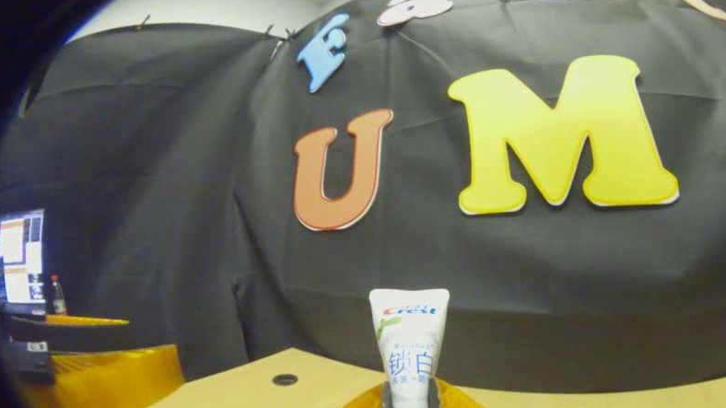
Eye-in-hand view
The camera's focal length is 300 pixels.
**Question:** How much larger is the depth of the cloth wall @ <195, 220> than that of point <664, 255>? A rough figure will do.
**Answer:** 706 mm

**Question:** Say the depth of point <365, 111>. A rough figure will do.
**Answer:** 697 mm

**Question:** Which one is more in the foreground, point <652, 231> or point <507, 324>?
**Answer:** point <652, 231>

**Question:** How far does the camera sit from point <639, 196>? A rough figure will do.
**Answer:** 272 mm

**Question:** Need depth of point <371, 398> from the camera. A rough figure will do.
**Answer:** 104 mm

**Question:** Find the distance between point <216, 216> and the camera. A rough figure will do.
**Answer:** 970 mm

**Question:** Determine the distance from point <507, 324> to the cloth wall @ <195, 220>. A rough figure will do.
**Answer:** 1003 mm

